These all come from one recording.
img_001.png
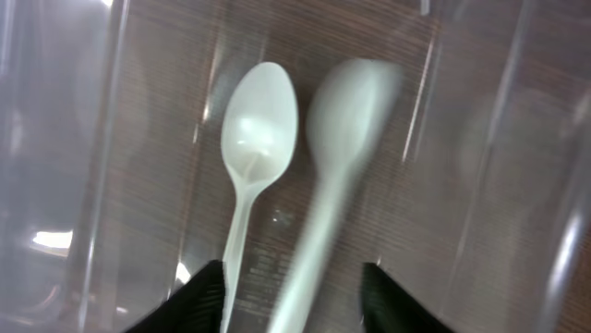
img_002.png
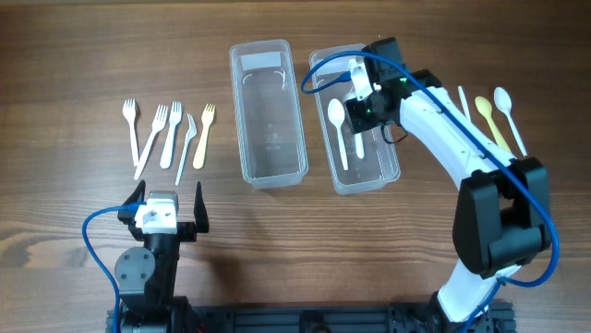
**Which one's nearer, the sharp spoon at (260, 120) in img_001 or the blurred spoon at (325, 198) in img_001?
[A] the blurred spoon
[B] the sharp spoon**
[B]

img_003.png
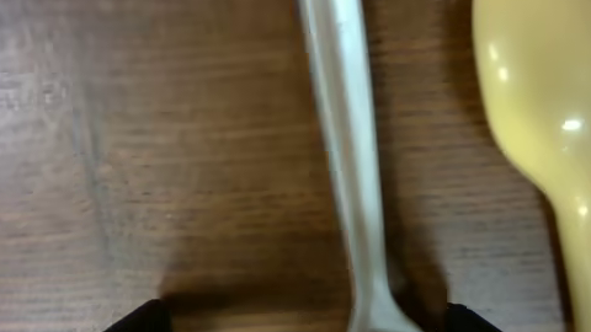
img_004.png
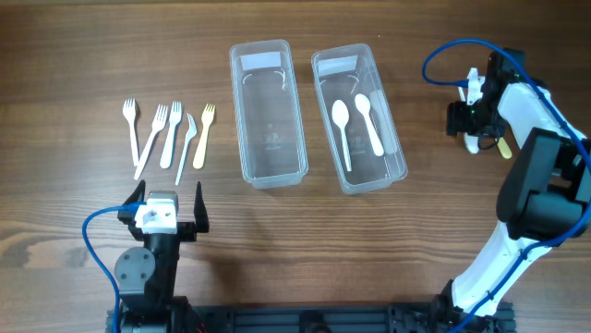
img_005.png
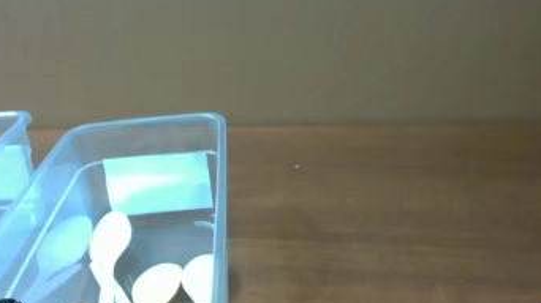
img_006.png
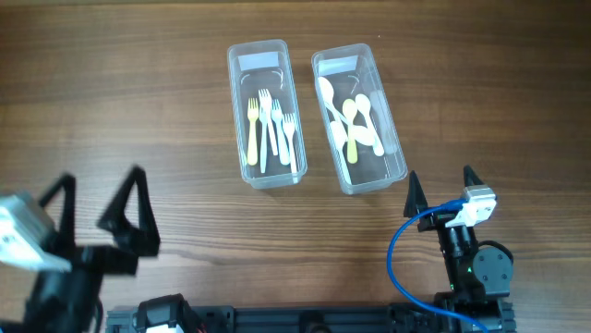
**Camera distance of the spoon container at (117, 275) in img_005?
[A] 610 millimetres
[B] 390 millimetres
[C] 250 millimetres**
[B]

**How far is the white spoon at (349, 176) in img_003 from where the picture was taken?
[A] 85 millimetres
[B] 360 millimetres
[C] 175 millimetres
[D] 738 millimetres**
[A]

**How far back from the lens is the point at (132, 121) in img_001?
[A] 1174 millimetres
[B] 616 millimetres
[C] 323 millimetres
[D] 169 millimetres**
[D]

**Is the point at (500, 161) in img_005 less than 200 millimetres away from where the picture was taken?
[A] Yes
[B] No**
[B]

